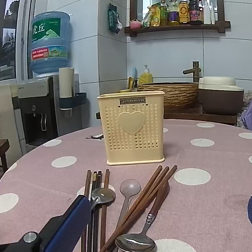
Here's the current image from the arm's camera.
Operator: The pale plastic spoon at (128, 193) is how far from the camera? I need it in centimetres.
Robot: 31.1 cm
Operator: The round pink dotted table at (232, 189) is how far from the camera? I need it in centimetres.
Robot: 28.4 cm
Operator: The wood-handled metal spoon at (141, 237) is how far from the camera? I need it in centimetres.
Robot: 20.1 cm
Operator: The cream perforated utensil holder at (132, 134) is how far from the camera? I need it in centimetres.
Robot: 42.1 cm
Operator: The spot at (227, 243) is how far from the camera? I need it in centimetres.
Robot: 17.9 cm
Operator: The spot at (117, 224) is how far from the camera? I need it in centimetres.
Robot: 24.8 cm
